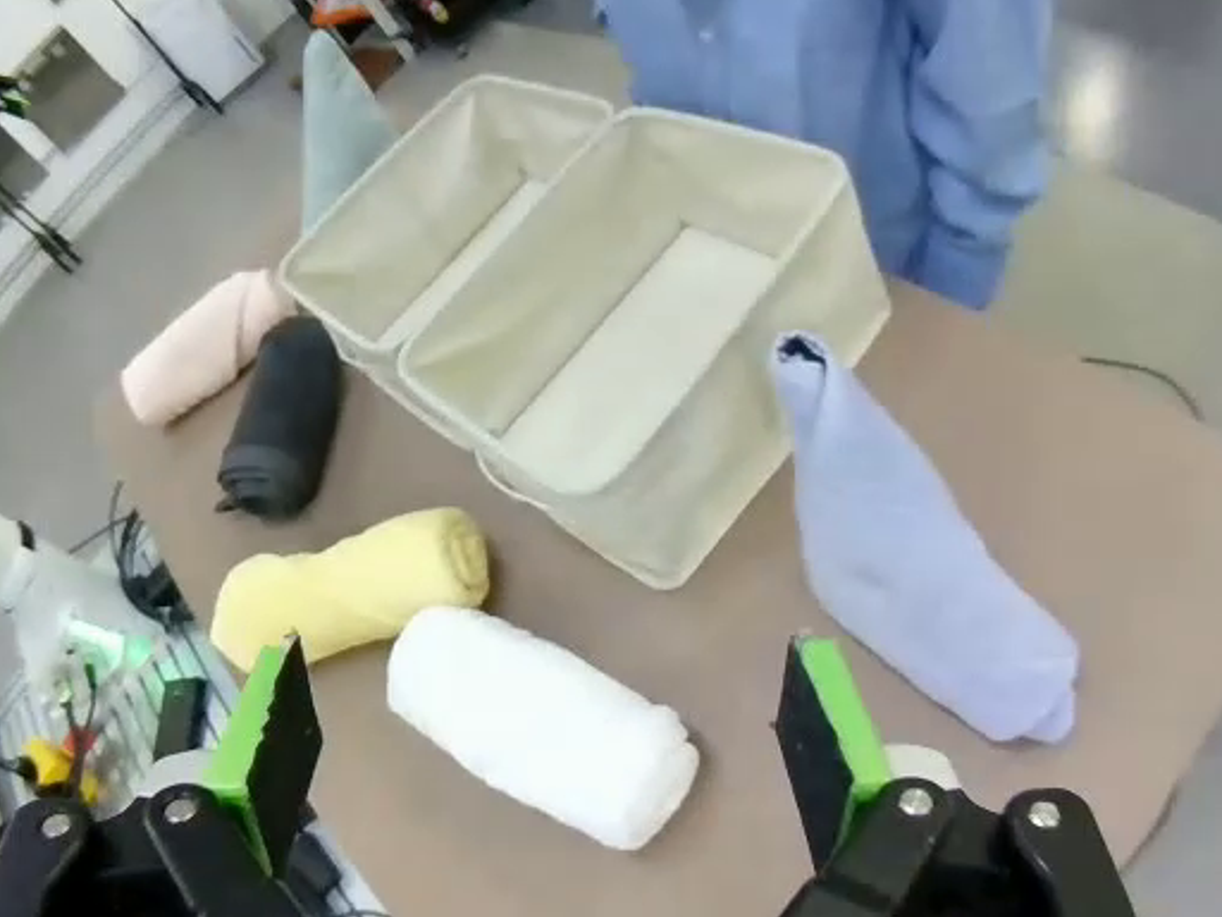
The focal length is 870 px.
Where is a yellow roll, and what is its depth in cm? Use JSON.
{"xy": [349, 595], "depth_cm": 61.6}
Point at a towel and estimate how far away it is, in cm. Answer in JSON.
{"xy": [900, 571], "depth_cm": 41.2}
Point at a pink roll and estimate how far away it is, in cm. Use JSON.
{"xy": [206, 345], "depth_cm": 90.5}
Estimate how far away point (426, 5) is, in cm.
299.6
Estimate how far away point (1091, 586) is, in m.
0.441
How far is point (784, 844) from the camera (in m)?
0.451
